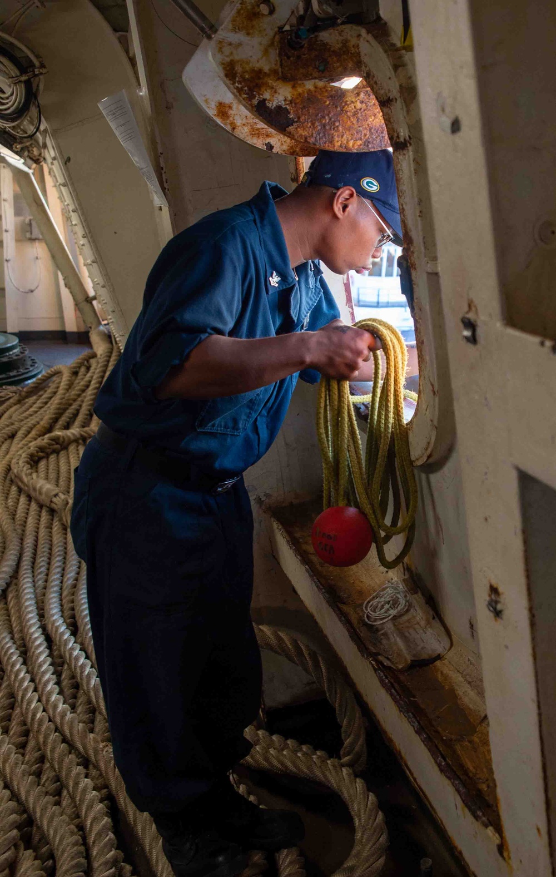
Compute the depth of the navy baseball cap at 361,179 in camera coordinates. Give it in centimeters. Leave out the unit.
269.4
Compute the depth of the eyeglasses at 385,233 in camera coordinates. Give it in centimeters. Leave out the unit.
274.9
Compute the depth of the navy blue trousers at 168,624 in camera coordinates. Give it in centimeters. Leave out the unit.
269.4
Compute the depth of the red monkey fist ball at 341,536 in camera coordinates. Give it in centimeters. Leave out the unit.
265.4
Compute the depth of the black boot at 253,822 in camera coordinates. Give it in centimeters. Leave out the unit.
296.9
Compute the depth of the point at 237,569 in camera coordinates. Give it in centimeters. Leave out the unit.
284.5
